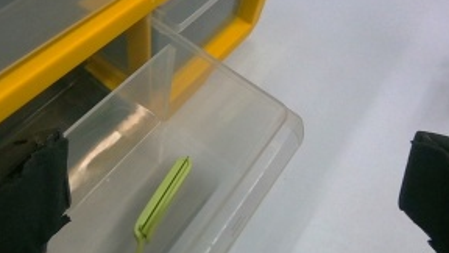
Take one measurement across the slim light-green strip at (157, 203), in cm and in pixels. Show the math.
True size ≈ 5.6 cm
Endpoints: (136, 241), (185, 156)
Apparent size = √((185 − 136)² + (241 − 156)²) = 98 px
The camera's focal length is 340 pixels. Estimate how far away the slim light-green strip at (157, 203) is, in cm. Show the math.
Depth = focal length × true size / apparent size = 340 × 5.6 / 98 = 19.4 cm
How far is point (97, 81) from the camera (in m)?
0.247
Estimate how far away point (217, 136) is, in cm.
21.3
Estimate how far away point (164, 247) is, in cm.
21.4
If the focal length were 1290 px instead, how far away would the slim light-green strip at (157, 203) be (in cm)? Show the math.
Depth = focal length × true size / apparent size = 1290 × 5.6 / 98 = 73.7 cm
